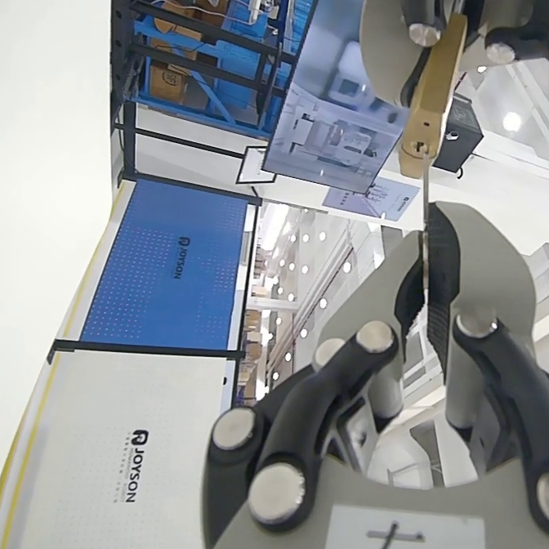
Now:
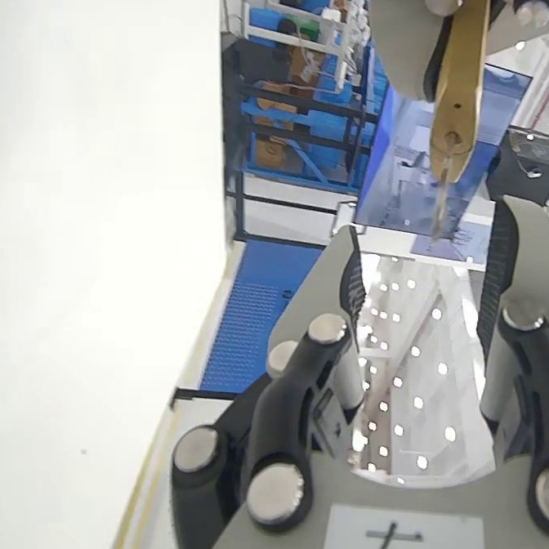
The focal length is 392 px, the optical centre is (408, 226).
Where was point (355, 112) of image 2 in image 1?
[270, 49]
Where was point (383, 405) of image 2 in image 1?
[287, 355]
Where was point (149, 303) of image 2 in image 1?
[24, 249]
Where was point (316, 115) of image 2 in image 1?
[225, 47]
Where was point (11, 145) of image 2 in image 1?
out of view
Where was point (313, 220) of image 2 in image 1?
[216, 163]
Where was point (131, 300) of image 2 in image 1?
[1, 245]
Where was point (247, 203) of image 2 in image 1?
[139, 137]
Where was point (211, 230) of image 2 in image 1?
[99, 170]
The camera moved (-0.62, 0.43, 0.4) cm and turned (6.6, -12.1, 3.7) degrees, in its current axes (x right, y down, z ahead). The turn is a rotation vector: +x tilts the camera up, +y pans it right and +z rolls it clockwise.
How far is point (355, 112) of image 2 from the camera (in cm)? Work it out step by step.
In image 1: (270, 49)
Lens distortion: small
Without the rotation = (270, 49) rotated by (-6.6, 12.1, -3.7) degrees = (353, 114)
Disparity in x = 353 - 355 = -2 px, too small to triangulate
Depth ≈ 235.9 cm
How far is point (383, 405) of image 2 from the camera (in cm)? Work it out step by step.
In image 1: (287, 355)
Lens distortion: small
Without the rotation = (287, 355) rotated by (-6.6, 12.1, -3.7) degrees = (380, 406)
Disparity in x = 380 - 383 = -3 px, too small to triangulate
Depth ≈ 891.7 cm
